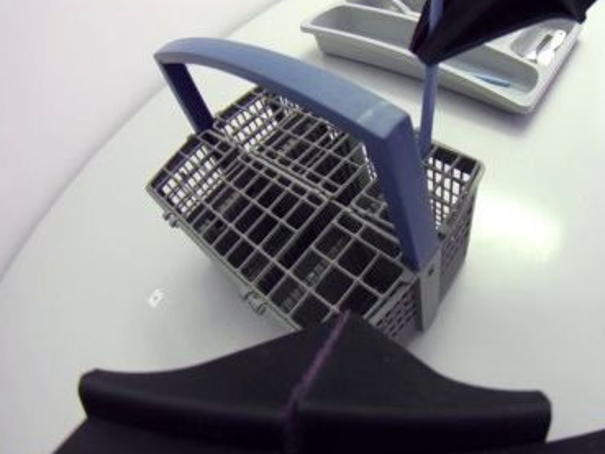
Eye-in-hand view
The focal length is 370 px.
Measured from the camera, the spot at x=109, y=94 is 0.59 m away.
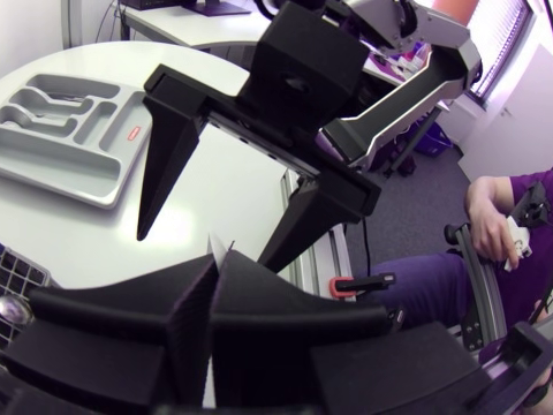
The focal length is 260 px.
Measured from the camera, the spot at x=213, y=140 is 0.49 m away.
